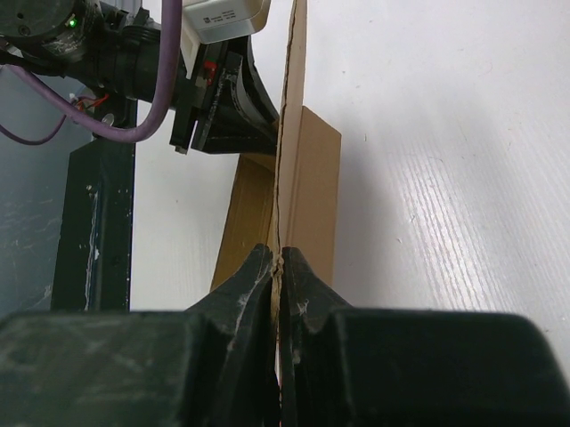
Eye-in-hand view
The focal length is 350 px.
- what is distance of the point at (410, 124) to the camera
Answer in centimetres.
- 33.1 cm
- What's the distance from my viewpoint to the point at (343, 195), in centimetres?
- 33.5 cm
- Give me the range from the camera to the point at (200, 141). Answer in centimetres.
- 28.7 cm
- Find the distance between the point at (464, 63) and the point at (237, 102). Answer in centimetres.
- 22.6 cm
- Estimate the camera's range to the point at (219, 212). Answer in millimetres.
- 390 mm
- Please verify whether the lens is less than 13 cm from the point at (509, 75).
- No
